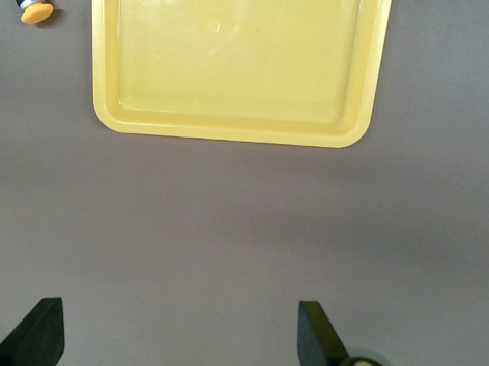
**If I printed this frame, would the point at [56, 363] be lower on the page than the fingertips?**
Yes.

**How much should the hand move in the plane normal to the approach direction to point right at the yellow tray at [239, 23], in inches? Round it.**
Go 2 in right and 8 in up.

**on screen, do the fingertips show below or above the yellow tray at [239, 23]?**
The fingertips appear below the yellow tray at [239, 23] in the photo.

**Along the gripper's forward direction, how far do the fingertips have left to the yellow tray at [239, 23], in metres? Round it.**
Roughly 0.34 m.

